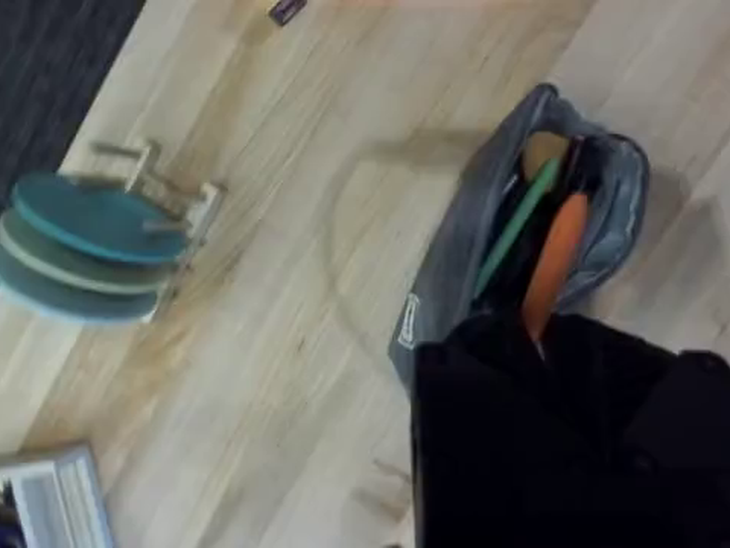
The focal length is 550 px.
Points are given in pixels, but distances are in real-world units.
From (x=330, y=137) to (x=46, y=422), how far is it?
1.182 feet

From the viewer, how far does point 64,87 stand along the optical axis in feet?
4.750

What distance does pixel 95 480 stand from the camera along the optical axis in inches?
19.85

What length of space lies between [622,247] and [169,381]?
1.239ft

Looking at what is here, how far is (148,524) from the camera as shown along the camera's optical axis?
1.643 feet

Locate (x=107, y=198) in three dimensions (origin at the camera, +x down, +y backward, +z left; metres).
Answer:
(-0.057, -0.435, 0.195)

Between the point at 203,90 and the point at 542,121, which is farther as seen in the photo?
the point at 203,90

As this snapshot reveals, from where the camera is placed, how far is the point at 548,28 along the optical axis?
409mm

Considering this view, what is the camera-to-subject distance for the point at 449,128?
428 mm

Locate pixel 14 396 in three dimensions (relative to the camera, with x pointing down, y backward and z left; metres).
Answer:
(0.111, -0.520, 0.315)

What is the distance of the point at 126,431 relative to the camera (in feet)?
1.638

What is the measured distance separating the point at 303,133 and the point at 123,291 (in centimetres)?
18.1

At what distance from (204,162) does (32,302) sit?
169mm

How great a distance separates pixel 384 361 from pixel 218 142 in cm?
22.6

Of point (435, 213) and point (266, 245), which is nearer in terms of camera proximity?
point (435, 213)

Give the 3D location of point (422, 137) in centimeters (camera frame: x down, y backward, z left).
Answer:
(-10.7, -43.3, -4.5)

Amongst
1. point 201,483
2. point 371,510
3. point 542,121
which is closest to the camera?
point 542,121

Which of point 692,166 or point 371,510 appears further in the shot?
point 371,510

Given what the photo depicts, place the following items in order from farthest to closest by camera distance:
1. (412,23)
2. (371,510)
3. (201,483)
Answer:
(201,483) → (371,510) → (412,23)

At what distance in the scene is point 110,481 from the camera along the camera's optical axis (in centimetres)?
50.6

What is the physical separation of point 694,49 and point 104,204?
0.447 m

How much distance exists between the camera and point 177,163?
475 mm

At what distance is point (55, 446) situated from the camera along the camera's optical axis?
1.689 ft
